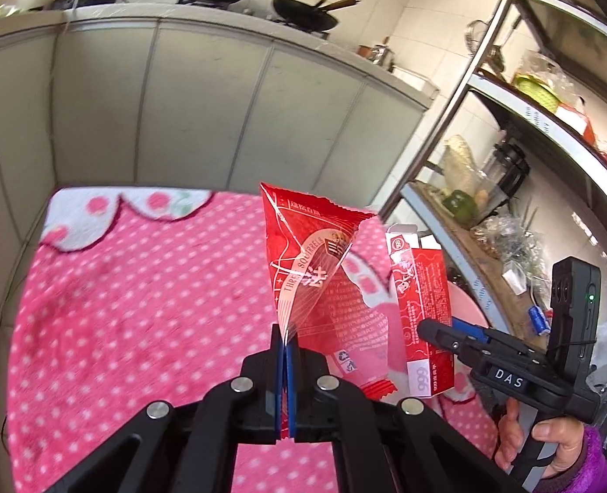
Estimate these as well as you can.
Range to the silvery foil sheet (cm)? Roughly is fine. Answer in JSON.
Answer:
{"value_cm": null}
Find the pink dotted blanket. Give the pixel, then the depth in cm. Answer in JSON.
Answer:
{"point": [133, 308], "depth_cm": 21}
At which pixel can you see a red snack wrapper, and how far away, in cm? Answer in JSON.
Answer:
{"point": [312, 269], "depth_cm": 12}
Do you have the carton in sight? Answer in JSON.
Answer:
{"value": true}
